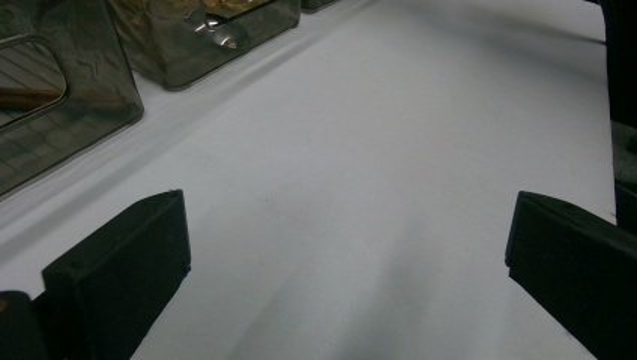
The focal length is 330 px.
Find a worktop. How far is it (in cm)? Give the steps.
Location: (389, 150)
Opposite edges: (41, 179), (612, 179)
Span in the image = 612 - 41 = 571 px
True span ≈ 32.6 cm
Depth = focal length · true span / span in the image = 330 · 32.6 / 571 = 18.8 cm
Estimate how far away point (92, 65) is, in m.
0.156
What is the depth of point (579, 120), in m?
0.245
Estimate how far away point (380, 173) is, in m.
0.188
